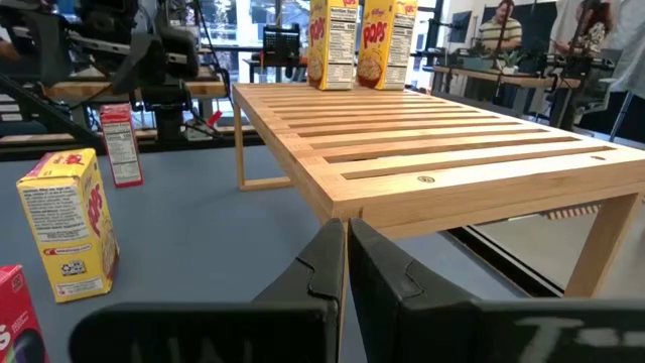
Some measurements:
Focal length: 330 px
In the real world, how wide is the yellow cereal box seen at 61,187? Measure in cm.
7.3 centimeters

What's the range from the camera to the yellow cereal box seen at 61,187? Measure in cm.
25.9 centimeters

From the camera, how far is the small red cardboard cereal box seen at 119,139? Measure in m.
0.510 meters

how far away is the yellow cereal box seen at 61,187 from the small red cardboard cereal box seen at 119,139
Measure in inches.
11.1 inches

